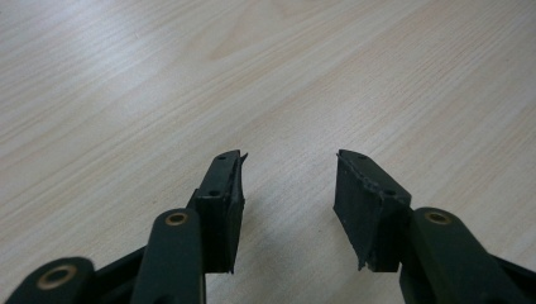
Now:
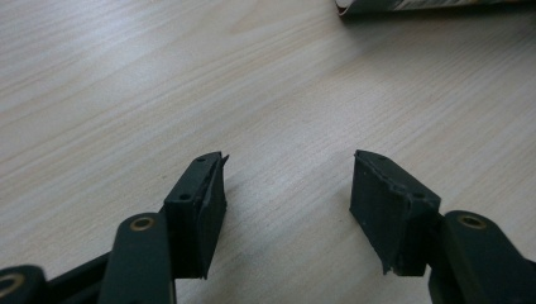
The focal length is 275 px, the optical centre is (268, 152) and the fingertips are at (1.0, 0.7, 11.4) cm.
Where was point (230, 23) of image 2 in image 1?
[210, 50]
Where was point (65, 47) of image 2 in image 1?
[61, 88]
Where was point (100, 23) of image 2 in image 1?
[92, 62]
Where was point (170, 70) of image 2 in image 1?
[156, 100]
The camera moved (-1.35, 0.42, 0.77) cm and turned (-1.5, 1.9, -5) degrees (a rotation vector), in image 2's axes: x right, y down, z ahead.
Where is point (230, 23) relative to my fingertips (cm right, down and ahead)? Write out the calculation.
Match in image 1: (210, 50)
Lens distortion: small
Corrected for the turn = (210, 50) rotated by (1.5, -1.9, 5) degrees = (209, 36)
Shift in x = 209 - 230 = -21 px
Pixels from centre = 209 - 268 = -59 px
Depth = (focal length · move right - pixels from centre · move ahead) / shift = (275 · (-1.35) - (-59) · 0.77) / (-21) = (-371.25 - (-45.43)) / (-21) = -325.82 / (-21) = 15.5 cm
Right of the camera = (x - centre x) · depth / focal length = (230 - 268) · 15.5 / 275 = -2.1 cm
Down from the camera = (y - centre y) · depth / focal length = (23 - 152) · 15.5 / 275 = -7.3 cm
From the fingertips = (right, down, depth) - fingertips = (-2.1, -7.3, 15.5) - (1.0, 0.7, 11.4) = (-3.1, -8.0, 4.1) cm
If I closed now, would that point be between the fingertips? no
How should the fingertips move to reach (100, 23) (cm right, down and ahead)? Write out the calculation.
Match in image 1: (92, 62)
Lens distortion: small
Corrected for the turn = (92, 62) rotated by (1.5, -1.9, 5) degrees = (86, 36)
Shift in x = 86 - 100 = -14 px
Pixels from centre = 86 - 268 = -182 px
Depth = (focal length · move right - pixels from centre · move ahead) / shift = (275 · (-1.35) - (-182) · 0.77) / (-14) = (-371.25 - (-140.14)) / (-14) = -231.11 / (-14) = 16.5 cm
Right of the camera = (x - centre x) · depth / focal length = (100 - 268) · 16.5 / 275 = -10.1 cm
Down from the camera = (y - centre y) · depth / focal length = (23 - 152) · 16.5 / 275 = -7.7 cm
From the fingertips = (right, down, depth) - fingertips = (-10.1, -7.7, 16.5) - (1.0, 0.7, 11.4) = (-11.1, -8.4, 5.1) cm
If I closed now, would that point be between the fingertips? no
